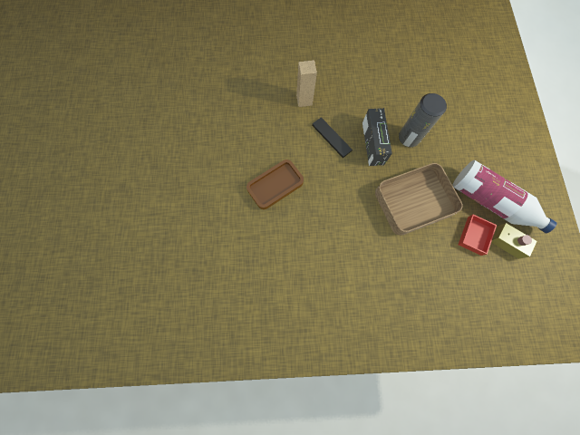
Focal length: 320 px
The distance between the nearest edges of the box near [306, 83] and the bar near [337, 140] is 4.2 cm.
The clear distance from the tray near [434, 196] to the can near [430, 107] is 6.0 cm.
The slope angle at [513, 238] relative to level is 3 deg.
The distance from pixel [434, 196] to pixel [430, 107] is 19.8 cm.
